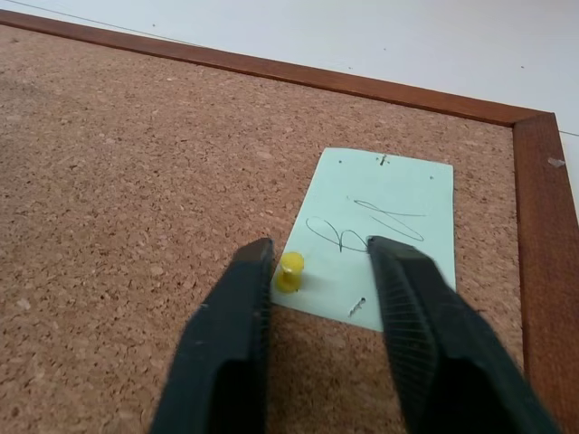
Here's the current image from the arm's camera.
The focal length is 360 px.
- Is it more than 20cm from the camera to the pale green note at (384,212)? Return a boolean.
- False
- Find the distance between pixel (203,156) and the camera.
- Depth: 14.2cm.
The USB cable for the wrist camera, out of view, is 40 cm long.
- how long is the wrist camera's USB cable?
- 40 cm
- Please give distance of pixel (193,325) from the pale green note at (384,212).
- Around 8.0cm, point to point.
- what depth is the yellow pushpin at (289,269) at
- Depth: 9.1cm.
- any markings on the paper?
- Yes, it has thin, dark, loopy pen scribbles on it.
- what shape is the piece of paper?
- Roughly square
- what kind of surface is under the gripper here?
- It's a brown corkboard with a wooden frame.
